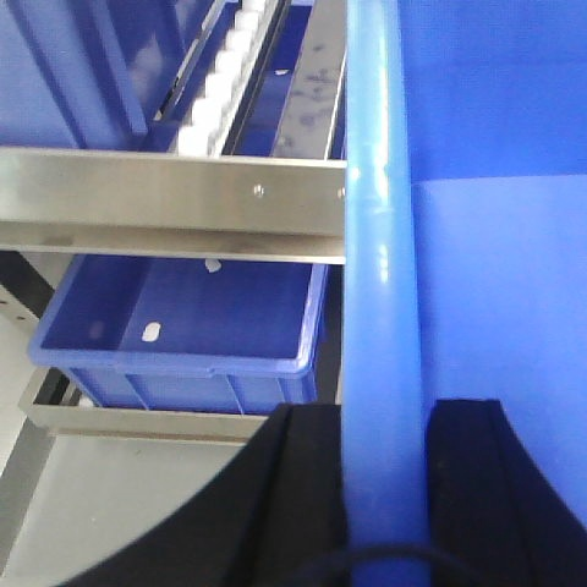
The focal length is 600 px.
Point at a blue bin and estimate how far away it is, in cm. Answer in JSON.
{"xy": [232, 349], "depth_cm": 89.3}
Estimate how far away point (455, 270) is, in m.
0.313
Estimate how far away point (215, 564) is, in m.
0.066
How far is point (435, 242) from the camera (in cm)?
32.2
